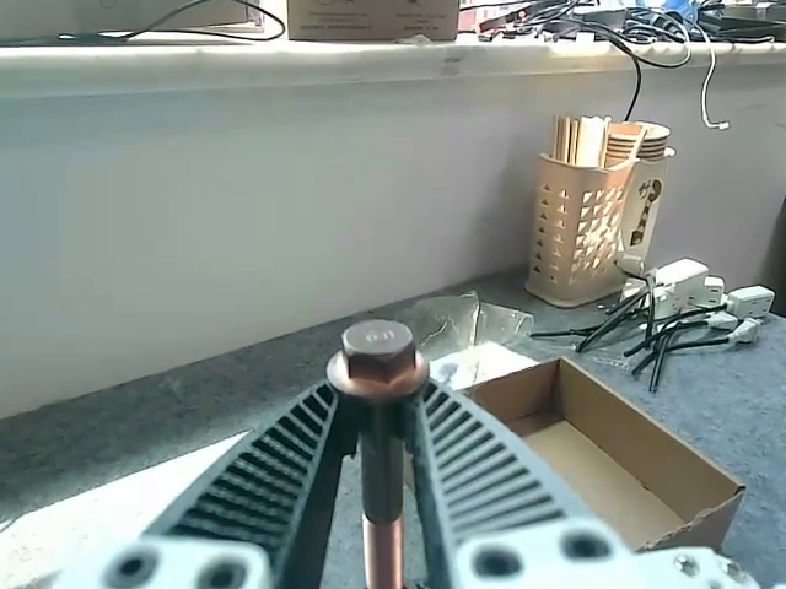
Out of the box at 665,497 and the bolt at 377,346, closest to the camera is the bolt.
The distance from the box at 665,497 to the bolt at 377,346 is 33cm.
